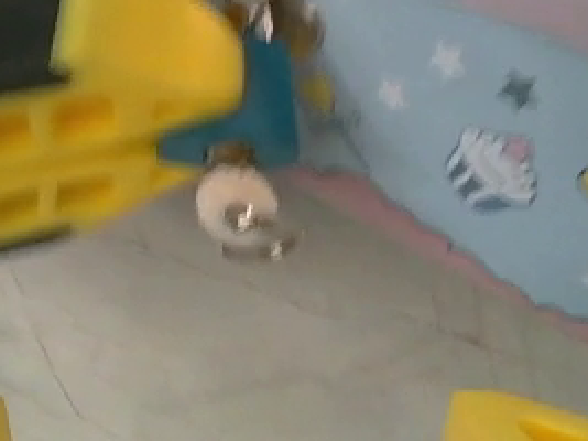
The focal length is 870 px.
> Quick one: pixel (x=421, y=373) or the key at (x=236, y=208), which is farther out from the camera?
Looking at the key at (x=236, y=208) and pixel (x=421, y=373), the one further back is pixel (x=421, y=373).
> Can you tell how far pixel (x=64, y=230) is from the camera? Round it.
Measured from the camera, pixel (x=64, y=230) is 16 centimetres away.
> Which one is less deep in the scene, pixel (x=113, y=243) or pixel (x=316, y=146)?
When pixel (x=113, y=243) and pixel (x=316, y=146) are compared by distance to the camera, the closer is pixel (x=316, y=146).
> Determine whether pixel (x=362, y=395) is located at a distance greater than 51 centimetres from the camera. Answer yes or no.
No.
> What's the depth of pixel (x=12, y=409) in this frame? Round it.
From the look of it, pixel (x=12, y=409) is 24 centimetres from the camera.
